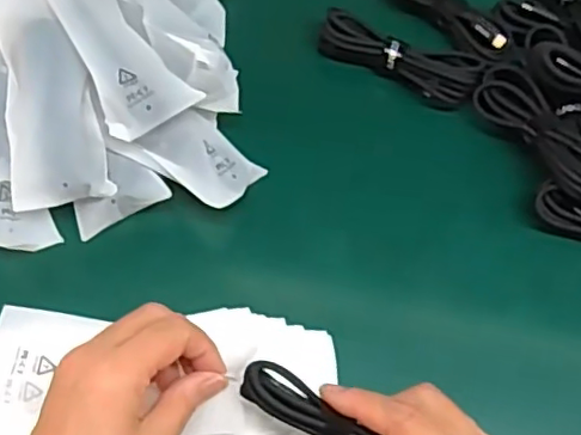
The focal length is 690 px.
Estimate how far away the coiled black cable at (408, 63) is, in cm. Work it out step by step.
Opposite edges: (318, 33), (474, 89)
True size: about 11.3 cm
Size in pixels = sqrt((474 - 318)^2 + (89 - 33)^2) = 166 px
Depth = focal length * true size / size in pixels = 690 * 11.3 / 166 = 47.0 cm
